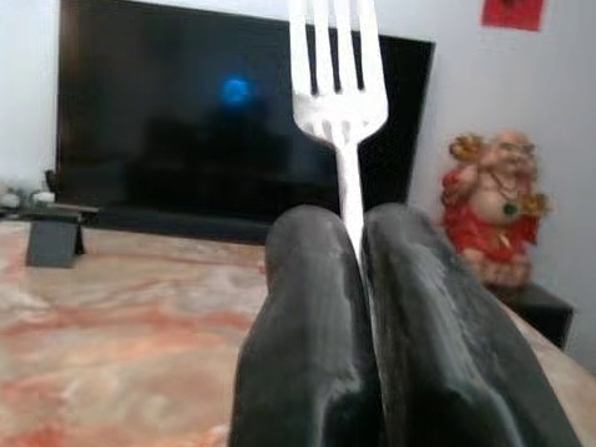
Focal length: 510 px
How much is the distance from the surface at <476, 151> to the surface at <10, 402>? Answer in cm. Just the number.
139.3
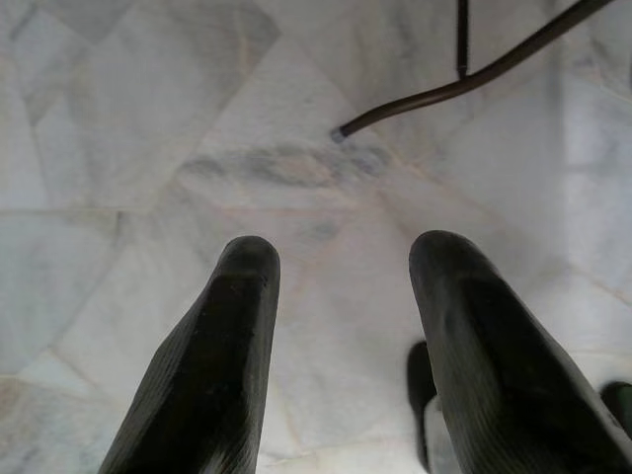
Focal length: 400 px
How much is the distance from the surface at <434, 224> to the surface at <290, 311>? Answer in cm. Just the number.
27.5
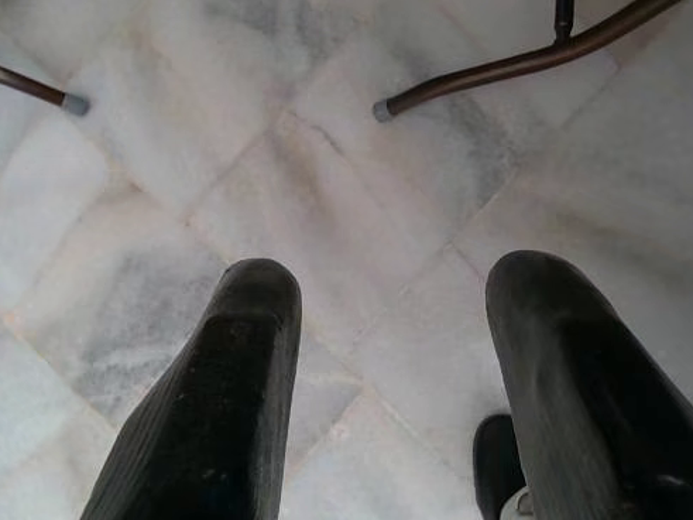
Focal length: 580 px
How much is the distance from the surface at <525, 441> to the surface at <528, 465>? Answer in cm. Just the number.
0.3
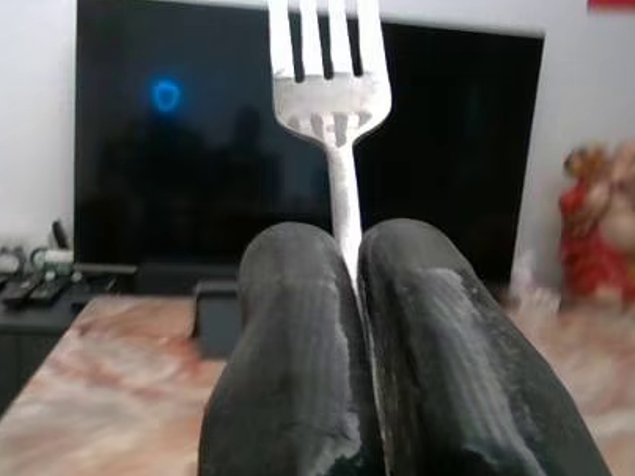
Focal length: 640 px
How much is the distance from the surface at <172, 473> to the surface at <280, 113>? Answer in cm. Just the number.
36.2
